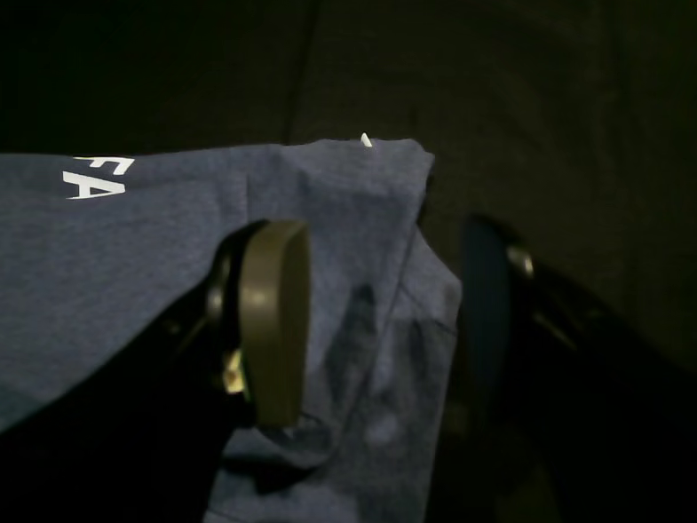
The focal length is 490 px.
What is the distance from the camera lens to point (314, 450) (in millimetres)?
238

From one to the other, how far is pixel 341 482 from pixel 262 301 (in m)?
0.184

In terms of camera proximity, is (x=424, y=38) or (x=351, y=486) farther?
(x=424, y=38)

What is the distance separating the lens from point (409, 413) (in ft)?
0.823

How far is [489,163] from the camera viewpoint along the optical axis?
0.313m

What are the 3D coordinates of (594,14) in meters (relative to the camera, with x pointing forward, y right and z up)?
(0.372, 0.196, 0.196)

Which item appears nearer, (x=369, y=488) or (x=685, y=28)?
(x=369, y=488)

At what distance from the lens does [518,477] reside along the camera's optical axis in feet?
0.791

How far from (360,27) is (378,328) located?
0.748ft

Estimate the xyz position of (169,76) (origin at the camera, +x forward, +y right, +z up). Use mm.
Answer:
(326, -117, 121)

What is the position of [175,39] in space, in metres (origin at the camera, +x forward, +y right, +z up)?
(0.339, -0.117, 0.152)

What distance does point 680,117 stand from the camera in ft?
1.096

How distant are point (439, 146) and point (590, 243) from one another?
0.372 feet

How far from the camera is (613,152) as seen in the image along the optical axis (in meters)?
0.321

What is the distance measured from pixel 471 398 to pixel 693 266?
170 mm

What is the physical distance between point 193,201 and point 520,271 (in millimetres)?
233

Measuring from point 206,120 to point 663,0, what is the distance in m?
0.374

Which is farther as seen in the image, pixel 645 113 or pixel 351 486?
pixel 645 113

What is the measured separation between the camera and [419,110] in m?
0.327

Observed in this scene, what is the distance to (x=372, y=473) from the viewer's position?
239 mm

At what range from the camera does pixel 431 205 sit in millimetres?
298
